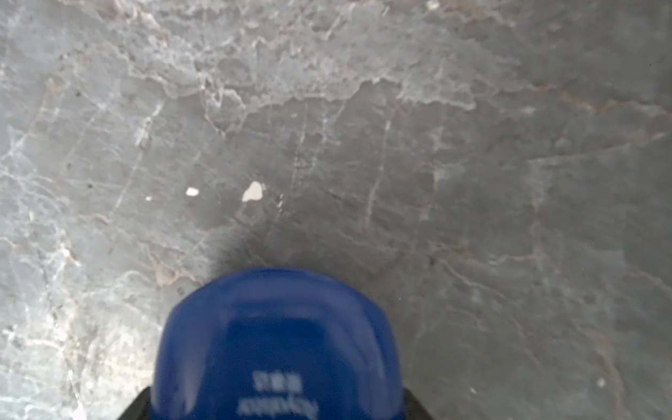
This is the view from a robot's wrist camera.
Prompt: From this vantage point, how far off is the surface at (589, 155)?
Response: 0.110 meters

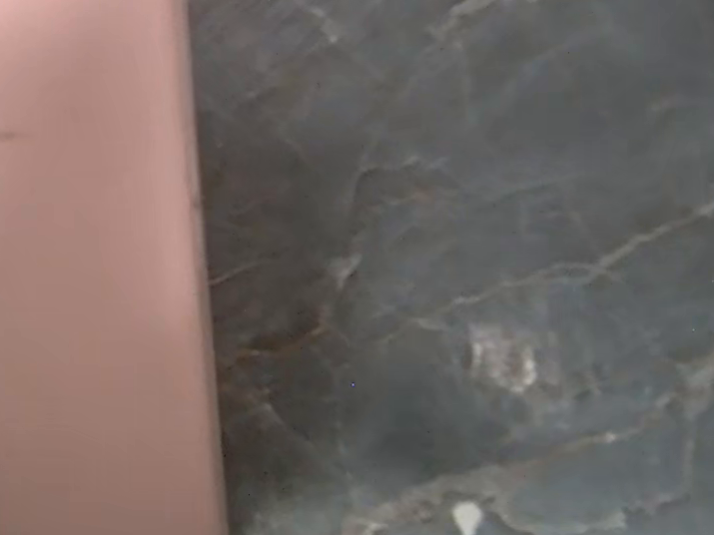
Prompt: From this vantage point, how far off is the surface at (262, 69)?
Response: 0.106 meters

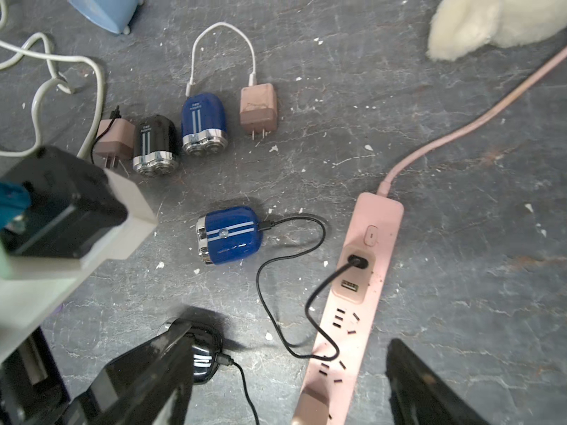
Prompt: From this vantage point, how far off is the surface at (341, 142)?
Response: 0.279 meters

